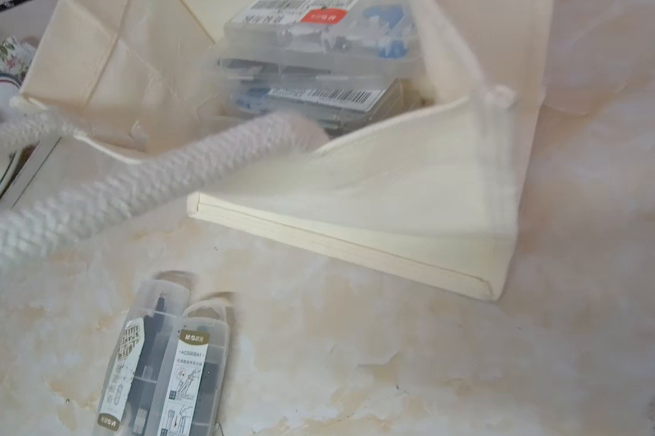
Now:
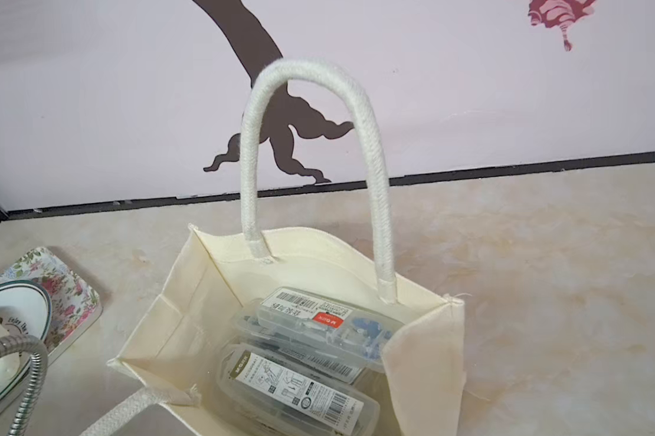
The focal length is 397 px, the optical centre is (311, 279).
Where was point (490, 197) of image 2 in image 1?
out of view
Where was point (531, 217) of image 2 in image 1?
out of view
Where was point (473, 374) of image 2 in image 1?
[562, 82]
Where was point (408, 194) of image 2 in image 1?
out of view
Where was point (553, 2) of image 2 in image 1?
out of view
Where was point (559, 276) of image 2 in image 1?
out of view
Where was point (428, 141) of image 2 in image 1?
out of view
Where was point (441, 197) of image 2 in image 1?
out of view
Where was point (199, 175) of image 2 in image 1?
out of view
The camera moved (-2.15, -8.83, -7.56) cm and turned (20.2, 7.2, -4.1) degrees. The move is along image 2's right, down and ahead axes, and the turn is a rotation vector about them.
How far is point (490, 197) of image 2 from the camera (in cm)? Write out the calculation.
In image 1: out of view, so can't triangulate
Depth by eye ≈ 47.2 cm
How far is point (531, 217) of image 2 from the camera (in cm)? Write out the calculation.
In image 1: out of view, so can't triangulate
Depth by eye ≈ 44.1 cm
